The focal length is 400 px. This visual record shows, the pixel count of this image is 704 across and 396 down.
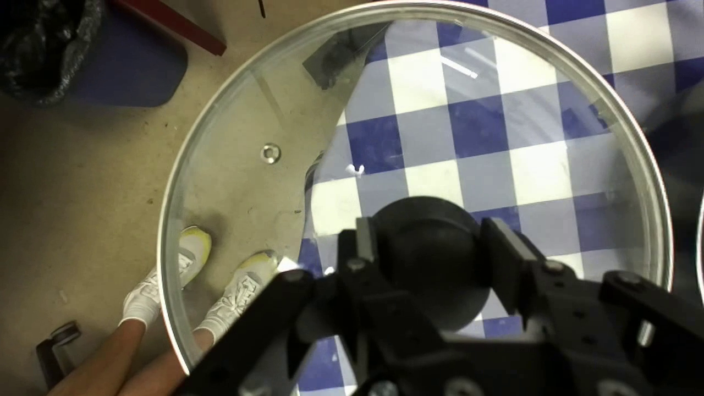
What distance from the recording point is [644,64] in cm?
29.1

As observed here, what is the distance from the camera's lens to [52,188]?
3.965ft

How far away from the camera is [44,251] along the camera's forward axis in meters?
1.239

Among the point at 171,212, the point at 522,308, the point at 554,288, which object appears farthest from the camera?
the point at 171,212

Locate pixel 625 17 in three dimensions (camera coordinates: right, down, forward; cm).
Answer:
(19.7, -13.0, 29.1)

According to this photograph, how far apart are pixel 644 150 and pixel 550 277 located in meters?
0.104

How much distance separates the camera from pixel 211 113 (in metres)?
0.207

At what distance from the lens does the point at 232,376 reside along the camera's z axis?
0.083 meters

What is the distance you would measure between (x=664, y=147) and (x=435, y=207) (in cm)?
18.9

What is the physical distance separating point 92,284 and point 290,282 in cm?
136.8

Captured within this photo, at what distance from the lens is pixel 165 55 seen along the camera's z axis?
960mm

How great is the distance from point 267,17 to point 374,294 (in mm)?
1069

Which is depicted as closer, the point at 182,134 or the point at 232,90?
the point at 232,90

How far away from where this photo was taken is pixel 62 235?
4.010 ft

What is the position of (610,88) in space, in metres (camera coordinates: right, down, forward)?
(0.118, -0.050, 0.185)

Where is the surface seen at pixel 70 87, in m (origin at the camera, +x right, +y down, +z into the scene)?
(-0.530, -0.206, 0.760)

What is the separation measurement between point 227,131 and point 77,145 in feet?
3.989

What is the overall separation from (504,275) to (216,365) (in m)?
0.106

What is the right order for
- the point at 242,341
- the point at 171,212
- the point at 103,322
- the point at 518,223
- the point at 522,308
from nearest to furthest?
1. the point at 242,341
2. the point at 522,308
3. the point at 171,212
4. the point at 518,223
5. the point at 103,322

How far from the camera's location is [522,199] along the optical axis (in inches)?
12.34

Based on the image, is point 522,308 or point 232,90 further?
point 232,90

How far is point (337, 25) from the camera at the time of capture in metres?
0.206

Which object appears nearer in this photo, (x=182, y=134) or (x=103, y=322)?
(x=182, y=134)
